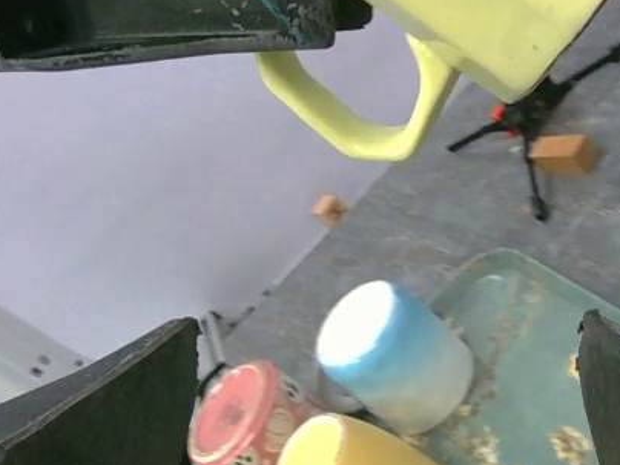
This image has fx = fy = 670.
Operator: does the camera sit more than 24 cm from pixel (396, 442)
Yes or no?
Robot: yes
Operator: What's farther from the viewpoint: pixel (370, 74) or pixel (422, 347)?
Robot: pixel (370, 74)
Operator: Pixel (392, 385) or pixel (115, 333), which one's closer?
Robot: pixel (392, 385)
